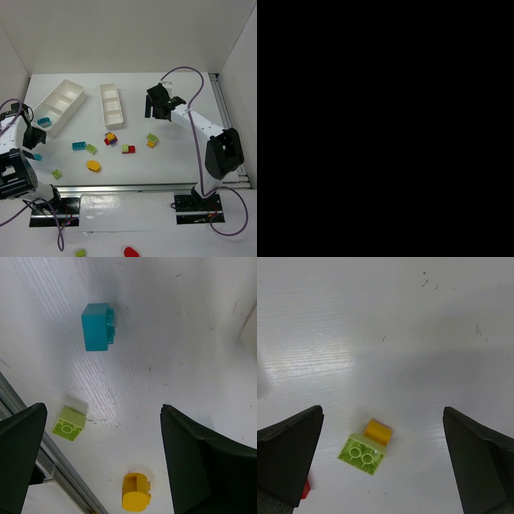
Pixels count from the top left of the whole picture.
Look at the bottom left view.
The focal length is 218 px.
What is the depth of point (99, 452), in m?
0.32
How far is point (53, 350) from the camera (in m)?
0.22
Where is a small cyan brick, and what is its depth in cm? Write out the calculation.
Position in the image: (97, 327)
Edge pixels: (97, 303), (99, 351)
Apparent size = √((99 − 97)² + (351 − 303)²) = 48 px
Actual size ≈ 4.1 cm
Depth = focal length × actual size / apparent size = 218 × 4.1 / 48 = 18.6 cm
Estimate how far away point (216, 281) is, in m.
0.17
